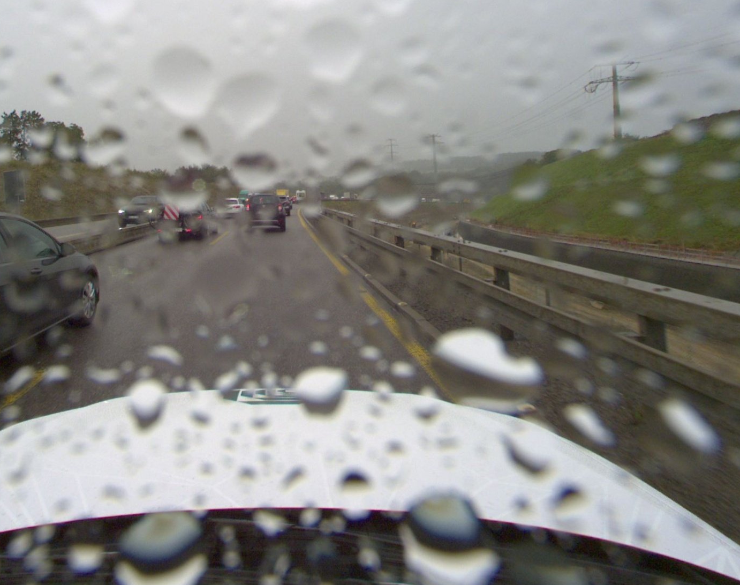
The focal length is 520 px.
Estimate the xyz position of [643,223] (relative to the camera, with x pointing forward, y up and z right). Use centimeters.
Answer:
(8185, 1024, 3661)

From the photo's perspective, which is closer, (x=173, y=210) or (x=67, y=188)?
(x=173, y=210)

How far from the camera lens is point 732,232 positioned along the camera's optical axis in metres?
64.6

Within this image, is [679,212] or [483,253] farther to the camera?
[679,212]

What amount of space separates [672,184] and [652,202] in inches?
200

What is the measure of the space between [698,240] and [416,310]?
2751 inches

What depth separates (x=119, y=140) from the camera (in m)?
14.8

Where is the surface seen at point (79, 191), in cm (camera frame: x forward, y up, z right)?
(5054, 1014, -3168)

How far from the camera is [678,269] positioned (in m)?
64.4

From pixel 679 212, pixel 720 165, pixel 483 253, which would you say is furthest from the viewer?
pixel 720 165

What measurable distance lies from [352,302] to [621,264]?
7462 centimetres

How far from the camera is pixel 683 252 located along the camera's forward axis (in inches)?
2493

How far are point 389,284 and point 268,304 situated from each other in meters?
2.14

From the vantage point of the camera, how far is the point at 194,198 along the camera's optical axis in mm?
16120

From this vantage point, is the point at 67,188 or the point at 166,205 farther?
the point at 67,188

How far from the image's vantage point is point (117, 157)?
14.9m

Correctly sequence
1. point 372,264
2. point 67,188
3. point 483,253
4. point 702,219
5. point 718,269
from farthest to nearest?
point 702,219, point 718,269, point 67,188, point 372,264, point 483,253

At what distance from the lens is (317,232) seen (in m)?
20.7

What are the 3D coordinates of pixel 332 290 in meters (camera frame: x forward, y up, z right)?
(8.55, 0.02, -0.69)

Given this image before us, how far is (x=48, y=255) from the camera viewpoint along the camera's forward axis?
15.2ft

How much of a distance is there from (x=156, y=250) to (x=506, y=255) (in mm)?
13449

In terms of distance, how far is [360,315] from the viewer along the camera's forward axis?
685cm

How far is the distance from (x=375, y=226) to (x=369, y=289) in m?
2.54
